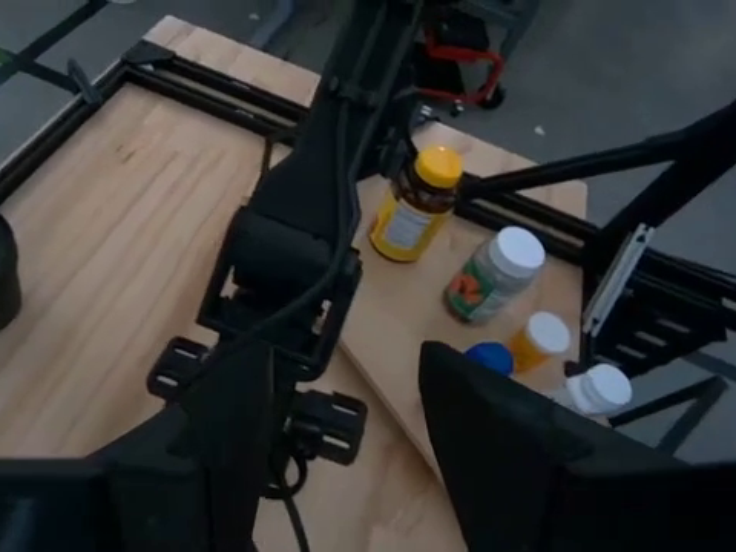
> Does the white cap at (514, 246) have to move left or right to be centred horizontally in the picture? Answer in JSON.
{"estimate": "left"}
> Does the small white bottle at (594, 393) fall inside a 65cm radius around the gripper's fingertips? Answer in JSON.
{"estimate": true}
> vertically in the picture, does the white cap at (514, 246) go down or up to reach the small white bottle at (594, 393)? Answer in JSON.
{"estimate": "down"}
